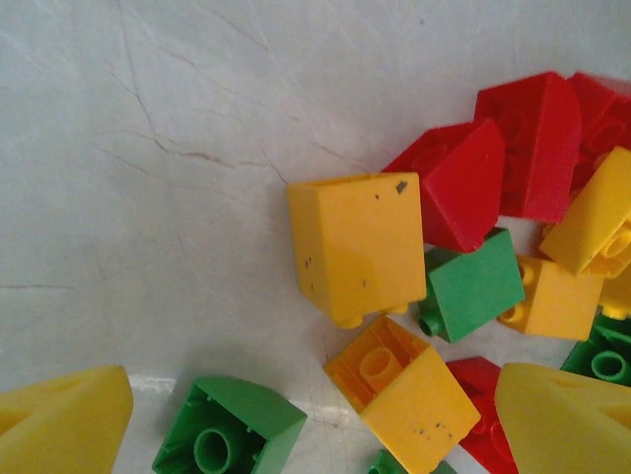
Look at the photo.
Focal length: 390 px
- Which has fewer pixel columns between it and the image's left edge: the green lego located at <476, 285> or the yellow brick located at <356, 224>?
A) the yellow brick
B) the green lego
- A
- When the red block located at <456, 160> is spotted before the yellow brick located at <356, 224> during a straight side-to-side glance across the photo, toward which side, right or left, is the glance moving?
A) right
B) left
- B
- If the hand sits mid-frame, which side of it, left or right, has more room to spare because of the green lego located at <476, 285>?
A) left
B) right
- A
